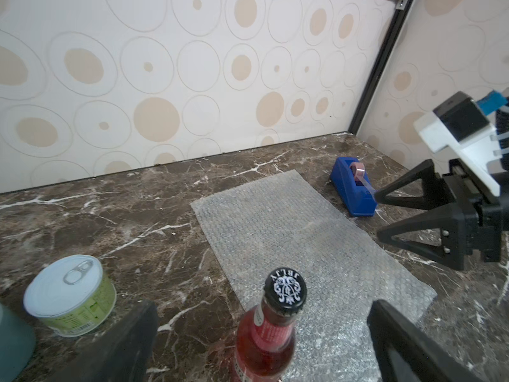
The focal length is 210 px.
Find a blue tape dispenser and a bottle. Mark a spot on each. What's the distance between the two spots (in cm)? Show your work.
Blue tape dispenser: at (352, 188), depth ~ 51.2 cm
Bottle: at (266, 333), depth ~ 15.3 cm
Offset in the image plane ~ 23.4 cm
Depth offset = 51.2 - 15.3 = 35.9 cm
Straight-line distance = sqrt(offset in the image plane**2 + depth offset**2) = sqrt(23.4**2 + 35.9**2) = 42.9 cm
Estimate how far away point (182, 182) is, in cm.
52.0
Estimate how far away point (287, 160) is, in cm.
65.5
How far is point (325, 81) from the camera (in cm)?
73.2
